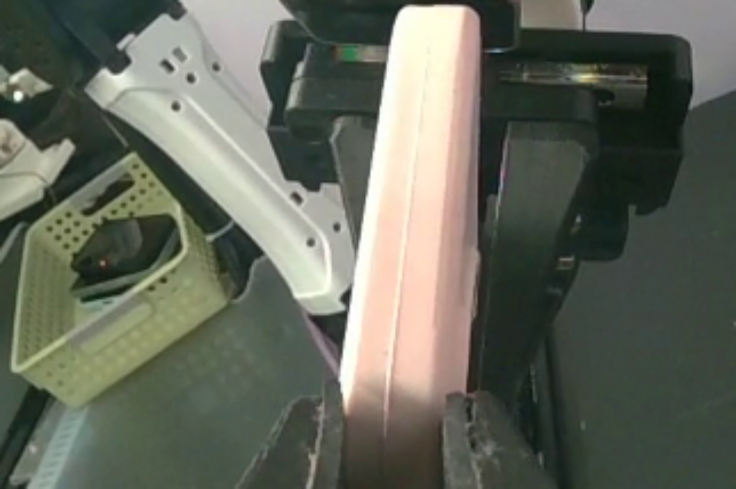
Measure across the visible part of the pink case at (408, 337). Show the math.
Real span ~ 1.4 cm
Edges: (348, 332), (469, 342)
Span in pixels = sqrt((469 - 348)**2 + (342 - 332)**2) = 121 px
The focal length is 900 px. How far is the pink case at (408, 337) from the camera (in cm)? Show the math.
Depth = focal length * real span / span in pixels = 900 * 1.4 / 121 = 10.4 cm
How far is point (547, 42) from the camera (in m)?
0.208
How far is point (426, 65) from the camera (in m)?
0.119
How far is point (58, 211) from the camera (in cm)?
110.6
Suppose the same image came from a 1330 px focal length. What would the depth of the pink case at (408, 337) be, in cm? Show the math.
Depth = focal length * real span / span in pixels = 1330 * 1.4 / 121 = 15.4 cm
